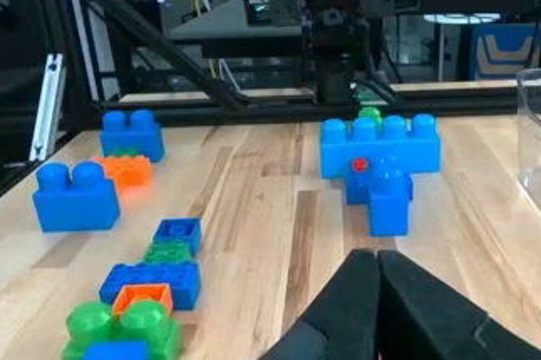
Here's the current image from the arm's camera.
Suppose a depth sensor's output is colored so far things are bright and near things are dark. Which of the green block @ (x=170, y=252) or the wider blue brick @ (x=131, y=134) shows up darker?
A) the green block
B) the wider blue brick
A

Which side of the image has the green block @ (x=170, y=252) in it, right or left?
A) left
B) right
A

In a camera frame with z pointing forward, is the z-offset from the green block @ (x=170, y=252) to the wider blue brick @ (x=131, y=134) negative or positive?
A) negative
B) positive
B

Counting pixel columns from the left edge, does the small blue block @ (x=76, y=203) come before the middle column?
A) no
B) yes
B

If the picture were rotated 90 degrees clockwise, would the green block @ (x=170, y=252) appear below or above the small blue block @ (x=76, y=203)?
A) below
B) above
A

